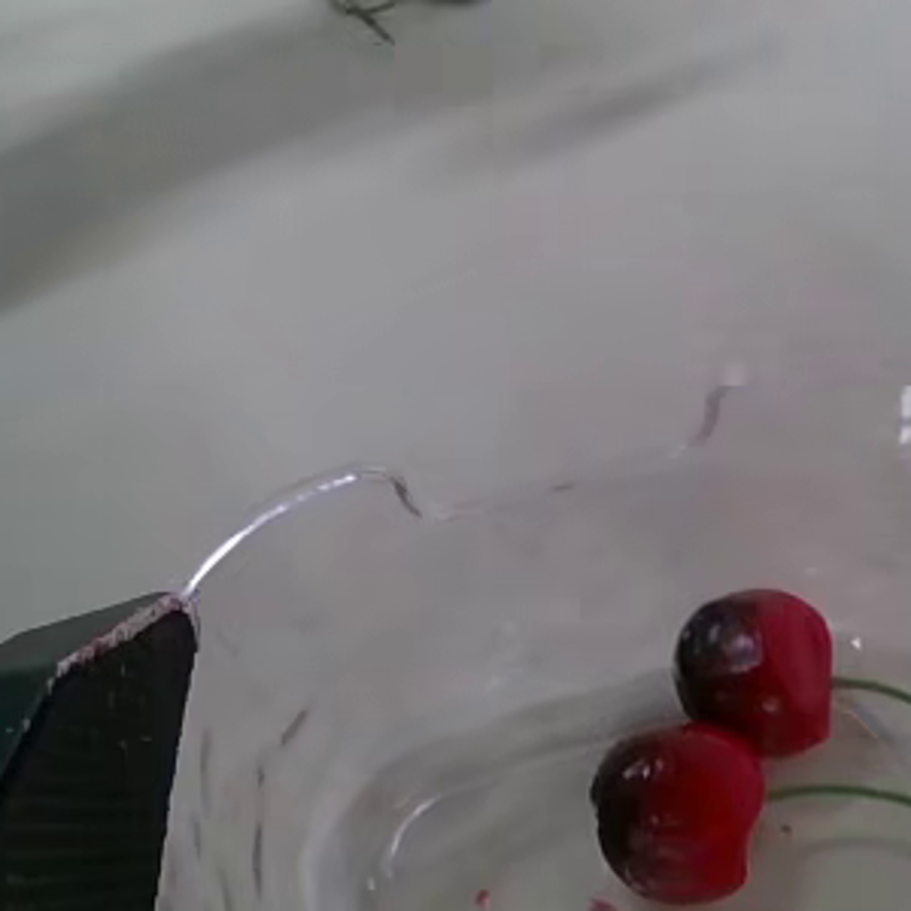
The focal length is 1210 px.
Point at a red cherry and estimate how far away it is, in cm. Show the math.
Location: (751, 654)
Edges: (675, 672), (830, 672)
Span in the image = 830 - 675 = 155 px
Real span ≈ 2.8 cm
Distance = focal length * real span / span in the image = 1210 * 2.8 / 155 = 21.9 cm
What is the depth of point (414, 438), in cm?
28.4
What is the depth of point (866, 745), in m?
0.227
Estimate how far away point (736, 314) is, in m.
0.293
